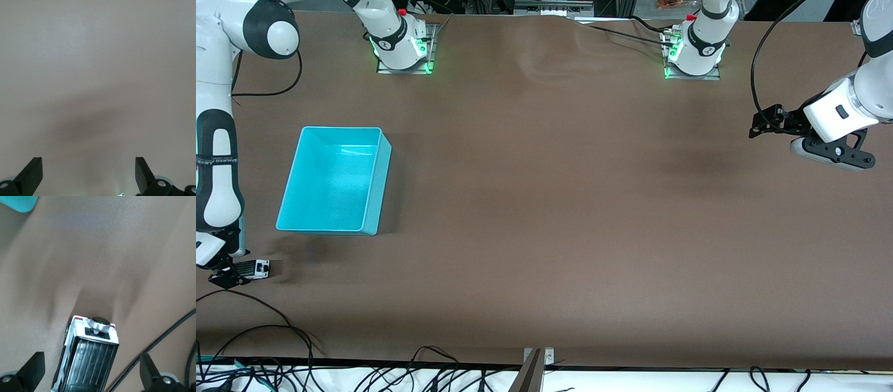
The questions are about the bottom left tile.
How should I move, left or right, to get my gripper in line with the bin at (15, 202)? I'm going with left.
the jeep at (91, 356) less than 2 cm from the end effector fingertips Yes.
